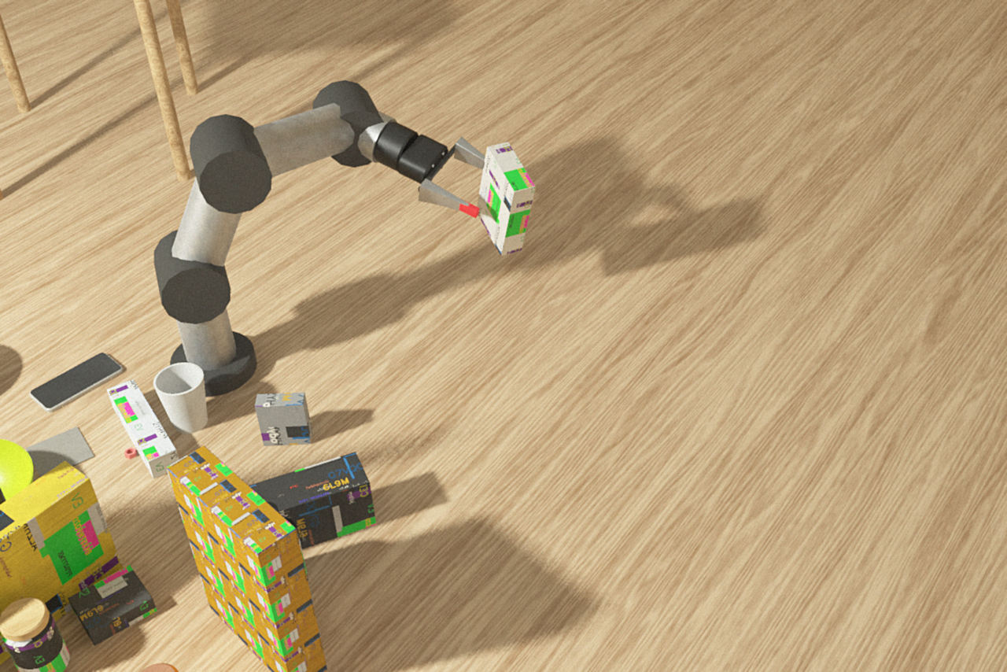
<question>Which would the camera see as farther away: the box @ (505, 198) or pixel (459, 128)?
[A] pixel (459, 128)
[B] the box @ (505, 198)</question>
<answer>A</answer>
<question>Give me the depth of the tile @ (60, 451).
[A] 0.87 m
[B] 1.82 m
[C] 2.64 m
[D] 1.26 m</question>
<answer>B</answer>
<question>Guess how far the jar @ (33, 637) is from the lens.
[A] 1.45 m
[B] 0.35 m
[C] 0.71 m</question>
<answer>A</answer>
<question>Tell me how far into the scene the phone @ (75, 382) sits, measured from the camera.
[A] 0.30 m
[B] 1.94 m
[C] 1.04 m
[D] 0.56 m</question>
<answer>B</answer>
